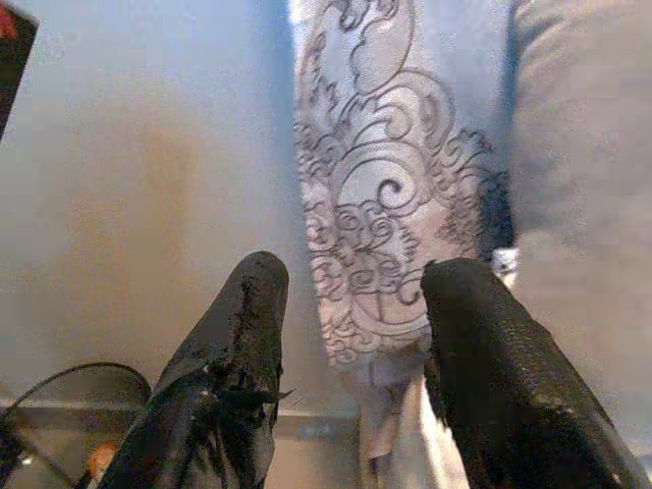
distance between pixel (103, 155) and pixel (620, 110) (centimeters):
48.7
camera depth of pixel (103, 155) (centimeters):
47.6
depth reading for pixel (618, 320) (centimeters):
20.2
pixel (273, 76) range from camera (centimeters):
40.2
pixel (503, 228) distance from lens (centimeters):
29.1
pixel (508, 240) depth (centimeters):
29.3
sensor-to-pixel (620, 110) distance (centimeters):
20.6
